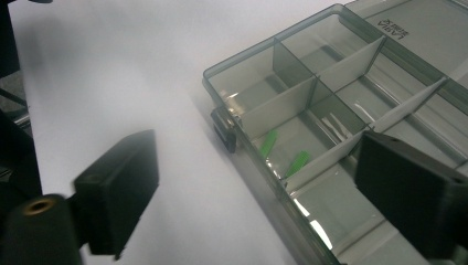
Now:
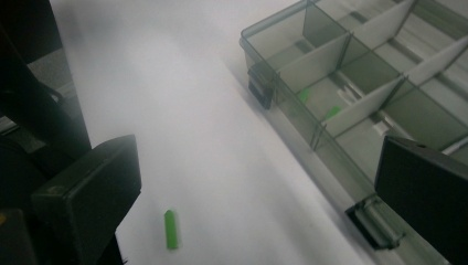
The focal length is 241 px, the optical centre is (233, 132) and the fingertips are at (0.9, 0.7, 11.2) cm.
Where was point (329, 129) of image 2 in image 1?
[292, 185]
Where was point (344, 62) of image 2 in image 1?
[314, 101]
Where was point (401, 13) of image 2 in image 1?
[369, 53]
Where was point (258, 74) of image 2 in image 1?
[221, 118]
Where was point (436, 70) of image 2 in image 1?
[406, 113]
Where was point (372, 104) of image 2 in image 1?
[339, 153]
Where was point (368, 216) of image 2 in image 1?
out of view
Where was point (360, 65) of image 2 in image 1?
[328, 107]
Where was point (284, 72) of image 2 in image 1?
[245, 119]
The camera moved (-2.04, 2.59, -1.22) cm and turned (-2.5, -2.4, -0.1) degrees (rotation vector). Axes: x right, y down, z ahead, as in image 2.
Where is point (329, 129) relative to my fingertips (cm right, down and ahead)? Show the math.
Same point in image 1: (292, 185)
Lens distortion: small
With the camera's turn undone = (292, 185) rotated by (2.5, 2.4, 0.1) degrees = (302, 175)
Parallax in y = 175 − 129 = 46 px
Pixels from centre = 175 − 132 = 43 px
Depth = (focal length × move down − pixels from centre × move ahead) ÷ parallax = (241 × 2.59 − 43 × (-1.22)) ÷ 46 = (624.19 − (-52.46)) ÷ 46 = 676.65 ÷ 46 = 14.7 cm
Right of the camera = (x − centre x) × depth ÷ focal length = (329 − 233) × 14.7 ÷ 241 = 5.9 cm
Down from the camera = (y − centre y) × depth ÷ focal length = (129 − 132) × 14.7 ÷ 241 = -0.2 cm
From the fingertips = (right, down, depth) − fingertips = (5.9, -0.2, 14.7) − (0.9, 0.7, 11.2) = (5.0, -0.9, 3.5) cm
Would the fingertips close on that exact spot? no
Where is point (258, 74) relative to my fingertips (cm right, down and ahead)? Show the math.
Same point in image 1: (221, 118)
Lens distortion: small
With the camera's turn undone = (221, 118) rotated by (2.5, 2.4, 0.1) degrees = (231, 107)
Parallax in y = 107 − 74 = 33 px
Pixels from centre = 107 − 132 = -25 px
Depth = (focal length × move down − pixels from centre × move ahead) ÷ parallax = (241 × 2.59 − (-25) × (-1.22)) ÷ 33 = (624.19 − 30.5) ÷ 33 = 593.69 ÷ 33 = 18.0 cm
Right of the camera = (x − centre x) × depth ÷ focal length = (258 − 233) × 18.0 ÷ 241 = 1.9 cm
Down from the camera = (y − centre y) × depth ÷ focal length = (74 − 132) × 18.0 ÷ 241 = -4.3 cm
From the fingertips = (right, down, depth) − fingertips = (1.9, -4.3, 18.0) − (0.9, 0.7, 11.2) = (1.0, -5.0, 6.8) cm
Would the fingertips close on that exact spot? no
